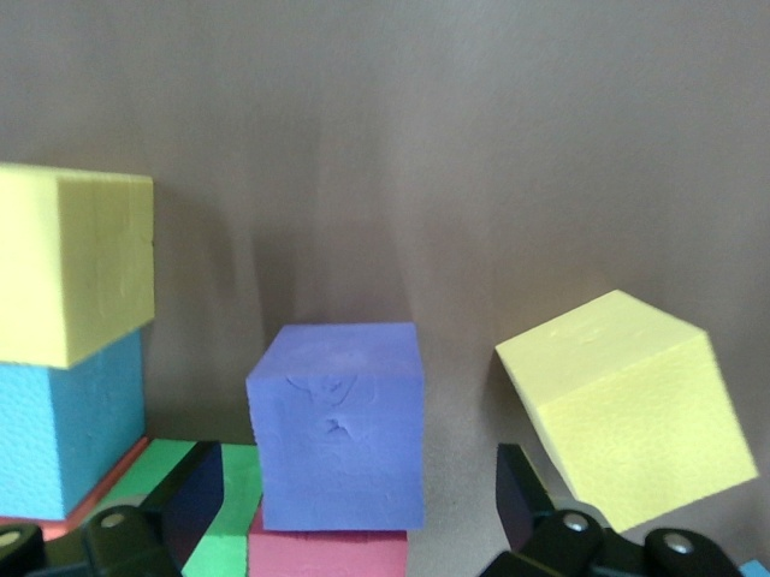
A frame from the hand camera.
What's the fingertip-to-target distance if the target is the purple foam cube at (338, 423), in m?
Answer: ~0.026 m.
